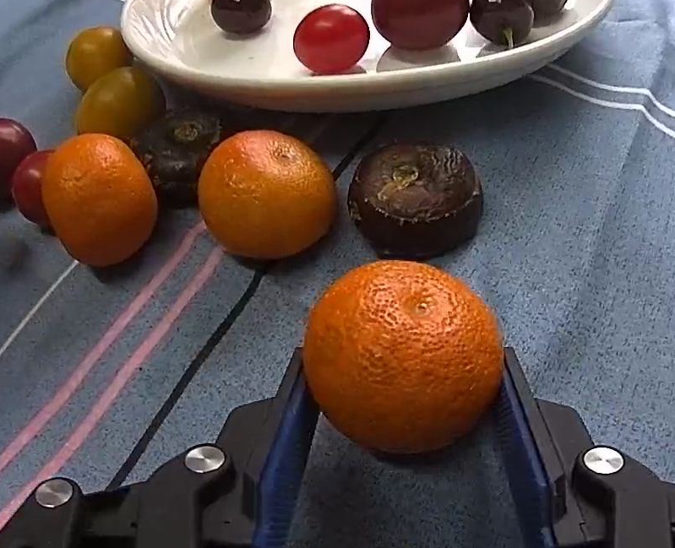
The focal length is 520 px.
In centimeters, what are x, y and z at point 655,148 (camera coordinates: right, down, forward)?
(12.2, -4.8, 17.0)

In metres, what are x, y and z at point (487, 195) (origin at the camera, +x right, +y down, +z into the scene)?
(0.050, -0.026, 0.168)

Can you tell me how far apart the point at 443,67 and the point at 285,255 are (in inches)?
3.06

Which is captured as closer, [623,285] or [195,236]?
[623,285]

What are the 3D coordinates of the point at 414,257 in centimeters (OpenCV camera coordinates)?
(2.3, -0.5, 15.5)

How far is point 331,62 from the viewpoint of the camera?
193mm

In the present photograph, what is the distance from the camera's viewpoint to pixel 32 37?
0.951 feet

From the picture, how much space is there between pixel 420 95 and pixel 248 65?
9.4 cm

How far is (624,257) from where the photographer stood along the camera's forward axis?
5.75 inches

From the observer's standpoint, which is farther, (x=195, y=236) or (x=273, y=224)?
(x=195, y=236)

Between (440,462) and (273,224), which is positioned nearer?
(440,462)

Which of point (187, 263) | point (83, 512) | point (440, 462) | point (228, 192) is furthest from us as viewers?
point (187, 263)

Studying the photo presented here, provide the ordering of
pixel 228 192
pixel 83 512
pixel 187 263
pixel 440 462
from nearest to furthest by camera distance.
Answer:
1. pixel 83 512
2. pixel 440 462
3. pixel 228 192
4. pixel 187 263

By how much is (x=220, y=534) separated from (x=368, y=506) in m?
0.059

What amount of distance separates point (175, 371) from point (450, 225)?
0.093 m

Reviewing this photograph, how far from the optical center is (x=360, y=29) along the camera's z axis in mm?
189

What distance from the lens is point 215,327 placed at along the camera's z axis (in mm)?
157

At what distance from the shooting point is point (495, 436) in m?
0.123

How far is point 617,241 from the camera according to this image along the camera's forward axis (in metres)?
0.149

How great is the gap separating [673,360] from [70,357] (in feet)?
0.613

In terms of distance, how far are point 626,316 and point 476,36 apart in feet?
0.474

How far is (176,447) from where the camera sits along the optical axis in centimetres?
13.6

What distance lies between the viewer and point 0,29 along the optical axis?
1.106 feet
